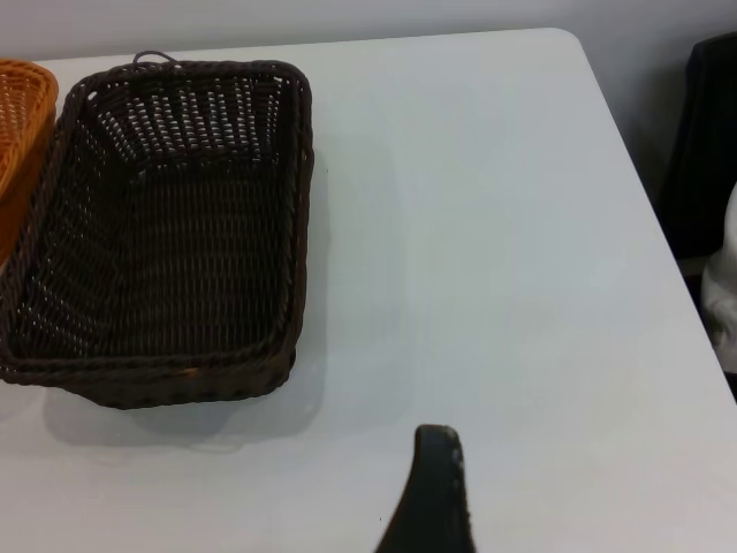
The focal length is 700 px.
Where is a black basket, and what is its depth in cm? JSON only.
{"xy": [172, 232], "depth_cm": 60.3}
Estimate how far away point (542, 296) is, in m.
0.561
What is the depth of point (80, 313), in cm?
52.7
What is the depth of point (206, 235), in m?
0.600
